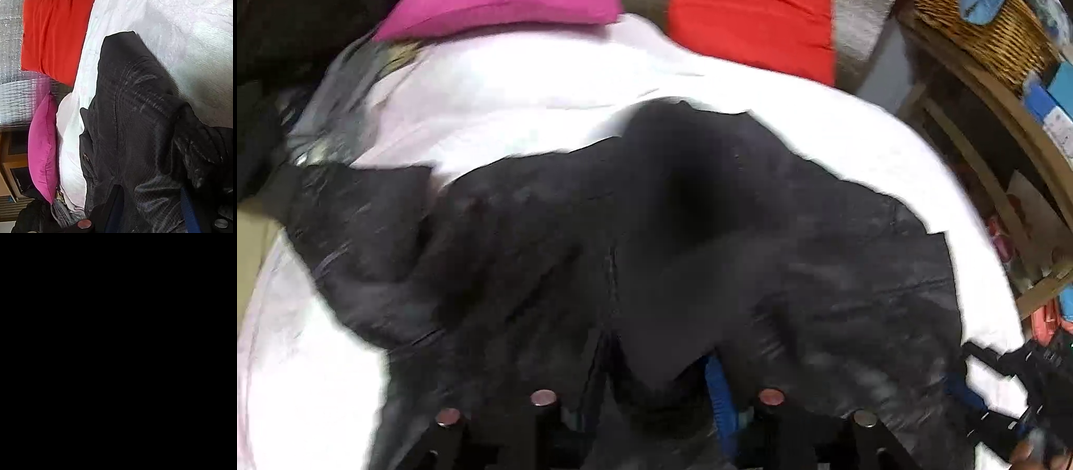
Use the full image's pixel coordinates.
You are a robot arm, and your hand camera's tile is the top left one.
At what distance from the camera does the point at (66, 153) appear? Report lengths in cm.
64.0 centimeters
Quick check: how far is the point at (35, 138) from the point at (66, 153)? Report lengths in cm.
17.0 centimeters
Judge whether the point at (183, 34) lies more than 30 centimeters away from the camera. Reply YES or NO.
NO
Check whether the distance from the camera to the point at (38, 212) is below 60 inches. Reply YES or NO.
YES
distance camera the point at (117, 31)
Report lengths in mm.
273 millimeters
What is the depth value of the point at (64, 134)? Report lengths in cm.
62.4 centimeters
